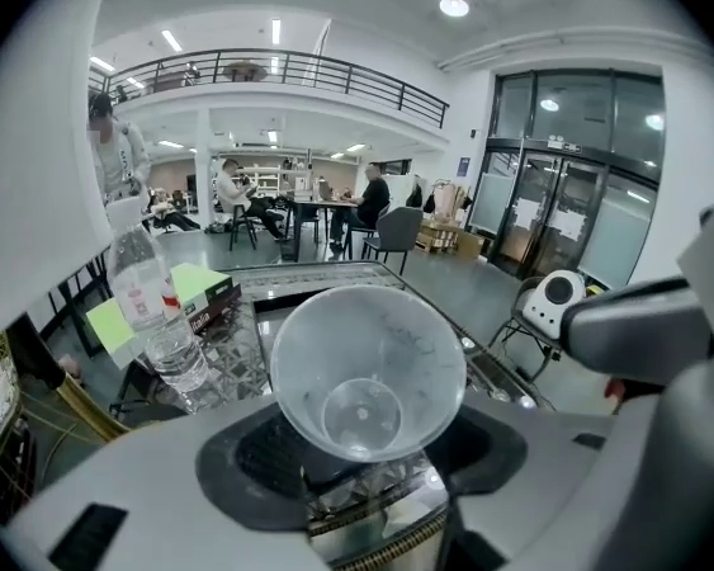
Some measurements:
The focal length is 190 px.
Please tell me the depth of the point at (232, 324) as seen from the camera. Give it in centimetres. 31.4 centimetres
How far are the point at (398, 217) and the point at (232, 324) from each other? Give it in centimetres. 147.0 centimetres
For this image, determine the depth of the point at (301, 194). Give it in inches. 68.1 inches
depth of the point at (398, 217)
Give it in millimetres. 1514 millimetres
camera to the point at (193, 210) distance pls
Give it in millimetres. 3335 millimetres
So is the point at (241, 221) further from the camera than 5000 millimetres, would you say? No
